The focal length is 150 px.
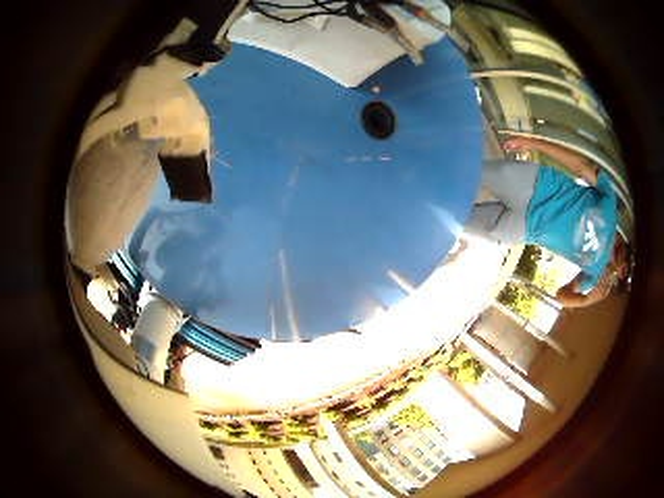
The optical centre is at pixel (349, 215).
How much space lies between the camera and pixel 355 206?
0.282 meters

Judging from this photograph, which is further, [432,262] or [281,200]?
[432,262]

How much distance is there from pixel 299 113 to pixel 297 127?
0.023 metres

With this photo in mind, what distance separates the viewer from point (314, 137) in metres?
0.209

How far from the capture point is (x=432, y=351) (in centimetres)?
352.6

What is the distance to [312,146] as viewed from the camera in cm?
21.3

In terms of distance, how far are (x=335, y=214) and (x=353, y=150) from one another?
0.377ft

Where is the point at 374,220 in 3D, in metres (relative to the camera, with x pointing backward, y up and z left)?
(-0.312, 0.017, -0.059)

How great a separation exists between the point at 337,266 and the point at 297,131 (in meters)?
0.252

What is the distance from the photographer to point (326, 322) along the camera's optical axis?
36.7cm

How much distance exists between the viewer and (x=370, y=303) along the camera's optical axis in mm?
412

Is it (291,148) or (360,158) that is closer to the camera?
(291,148)

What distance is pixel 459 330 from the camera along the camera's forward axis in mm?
3940

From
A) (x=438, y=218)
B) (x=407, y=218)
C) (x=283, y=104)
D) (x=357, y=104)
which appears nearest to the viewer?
(x=283, y=104)

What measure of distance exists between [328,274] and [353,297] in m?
0.111

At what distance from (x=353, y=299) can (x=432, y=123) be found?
47.0 cm

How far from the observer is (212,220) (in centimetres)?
18.6

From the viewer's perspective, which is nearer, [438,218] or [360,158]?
[360,158]

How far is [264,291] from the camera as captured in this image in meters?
0.262

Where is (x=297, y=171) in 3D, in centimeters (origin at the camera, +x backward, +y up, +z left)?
(-21.8, 8.7, 7.1)

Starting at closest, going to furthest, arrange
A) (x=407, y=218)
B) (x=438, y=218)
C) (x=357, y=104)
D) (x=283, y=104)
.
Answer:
(x=283, y=104) < (x=357, y=104) < (x=407, y=218) < (x=438, y=218)

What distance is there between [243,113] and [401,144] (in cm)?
27.7

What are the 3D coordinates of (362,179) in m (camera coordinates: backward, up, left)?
(-0.268, 0.089, -0.030)
